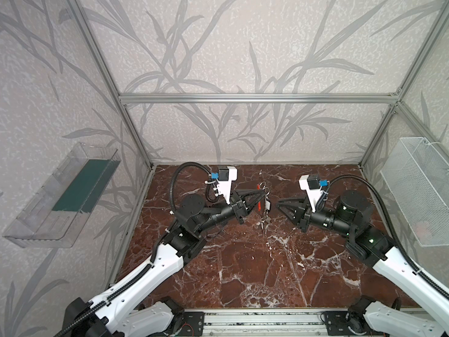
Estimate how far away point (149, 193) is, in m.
1.112
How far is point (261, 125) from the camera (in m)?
1.113
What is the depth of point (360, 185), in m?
1.156
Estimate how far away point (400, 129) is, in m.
0.994
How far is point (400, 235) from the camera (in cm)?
99.4
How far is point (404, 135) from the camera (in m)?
0.975
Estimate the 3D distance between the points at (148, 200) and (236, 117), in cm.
58.3
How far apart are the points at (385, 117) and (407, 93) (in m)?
0.133
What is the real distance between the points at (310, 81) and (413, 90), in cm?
41.4
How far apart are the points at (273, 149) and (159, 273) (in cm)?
89.9
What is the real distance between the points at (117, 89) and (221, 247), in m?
0.786
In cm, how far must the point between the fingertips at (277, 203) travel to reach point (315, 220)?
11.6
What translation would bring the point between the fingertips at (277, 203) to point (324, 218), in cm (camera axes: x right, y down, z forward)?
10.9, 3.2, -7.0
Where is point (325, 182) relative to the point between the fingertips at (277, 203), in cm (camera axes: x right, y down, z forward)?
10.3, -6.0, -9.4
